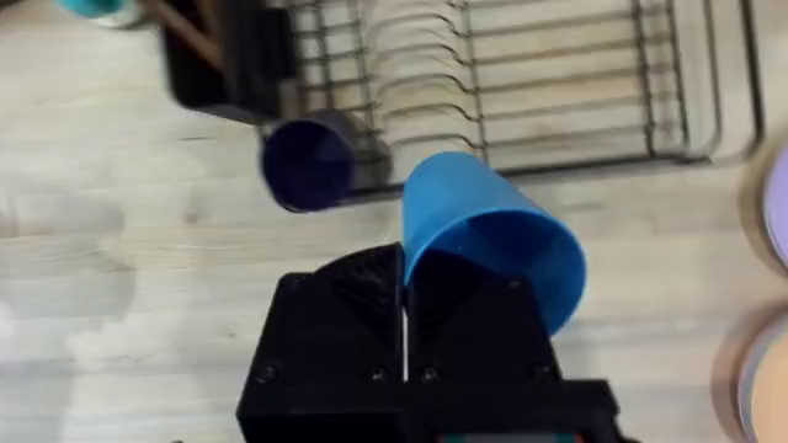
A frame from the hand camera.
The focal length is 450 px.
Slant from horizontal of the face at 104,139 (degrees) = 0
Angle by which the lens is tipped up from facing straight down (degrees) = 5
